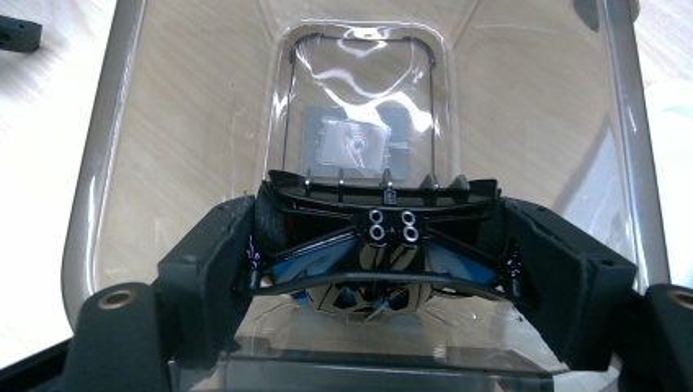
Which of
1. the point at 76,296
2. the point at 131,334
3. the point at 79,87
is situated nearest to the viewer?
the point at 131,334

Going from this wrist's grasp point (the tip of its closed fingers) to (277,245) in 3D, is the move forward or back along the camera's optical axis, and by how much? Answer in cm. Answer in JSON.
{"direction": "back", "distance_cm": 1.9}

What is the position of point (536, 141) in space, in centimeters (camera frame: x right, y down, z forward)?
(13.0, -3.7, 24.1)

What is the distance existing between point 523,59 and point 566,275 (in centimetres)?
23.6

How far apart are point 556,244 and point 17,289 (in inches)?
11.47

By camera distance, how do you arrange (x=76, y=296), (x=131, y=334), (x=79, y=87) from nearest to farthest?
(x=131, y=334) → (x=76, y=296) → (x=79, y=87)

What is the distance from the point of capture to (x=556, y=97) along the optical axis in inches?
9.83

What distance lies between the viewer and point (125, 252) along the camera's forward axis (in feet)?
0.74

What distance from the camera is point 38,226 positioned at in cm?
22.9

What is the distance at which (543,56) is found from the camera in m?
0.26

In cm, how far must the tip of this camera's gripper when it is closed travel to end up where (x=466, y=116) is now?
16.5

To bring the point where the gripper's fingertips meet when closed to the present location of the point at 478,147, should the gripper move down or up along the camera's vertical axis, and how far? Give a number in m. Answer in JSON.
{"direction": "up", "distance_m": 0.039}

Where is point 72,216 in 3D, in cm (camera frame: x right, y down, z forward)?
(-17.9, 1.4, 23.0)

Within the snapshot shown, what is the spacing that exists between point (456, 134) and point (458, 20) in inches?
3.67

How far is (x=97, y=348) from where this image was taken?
0.166 feet

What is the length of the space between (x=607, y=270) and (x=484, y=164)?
0.18 meters

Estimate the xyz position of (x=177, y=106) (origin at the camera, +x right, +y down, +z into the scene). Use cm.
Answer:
(-11.9, -6.3, 24.9)

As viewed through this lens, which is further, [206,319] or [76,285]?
[76,285]

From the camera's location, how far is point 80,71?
10.11 inches

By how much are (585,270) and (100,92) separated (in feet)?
0.99

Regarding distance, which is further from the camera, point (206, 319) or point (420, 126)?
point (420, 126)

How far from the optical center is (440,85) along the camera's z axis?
0.825ft

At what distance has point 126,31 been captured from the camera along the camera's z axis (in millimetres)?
265

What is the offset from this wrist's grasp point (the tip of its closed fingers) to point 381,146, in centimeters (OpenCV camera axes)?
(1.5, -4.0, 12.9)

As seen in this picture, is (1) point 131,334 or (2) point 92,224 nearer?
(1) point 131,334

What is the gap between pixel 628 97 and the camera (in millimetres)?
248

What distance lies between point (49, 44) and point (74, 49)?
19 millimetres
